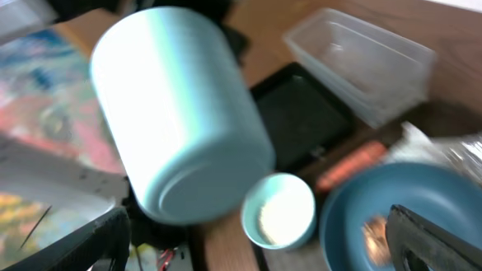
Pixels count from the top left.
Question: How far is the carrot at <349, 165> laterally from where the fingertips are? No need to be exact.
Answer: The lateral offset of the carrot at <349, 165> from the gripper fingertips is 6 inches right.

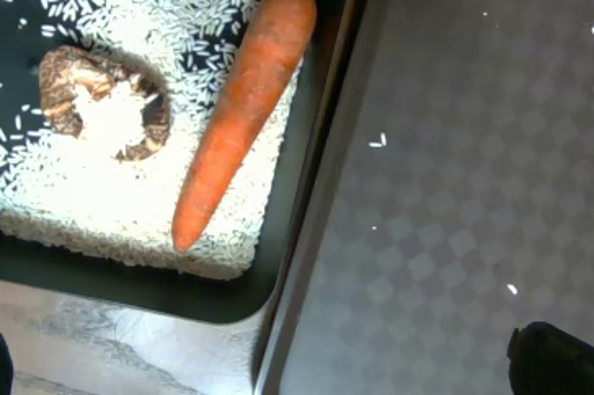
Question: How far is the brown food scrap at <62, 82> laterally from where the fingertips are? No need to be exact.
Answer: The lateral offset of the brown food scrap at <62, 82> from the gripper fingertips is 3 inches left.

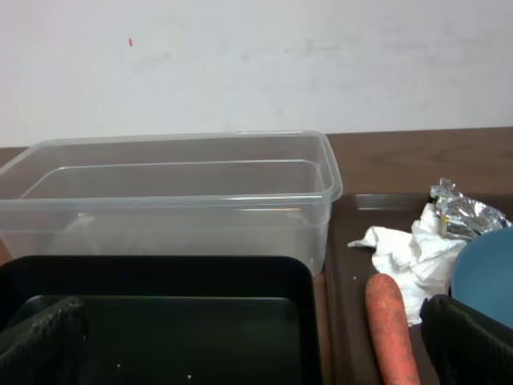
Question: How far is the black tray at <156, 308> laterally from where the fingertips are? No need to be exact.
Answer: The lateral offset of the black tray at <156, 308> from the gripper fingertips is 3 inches left.

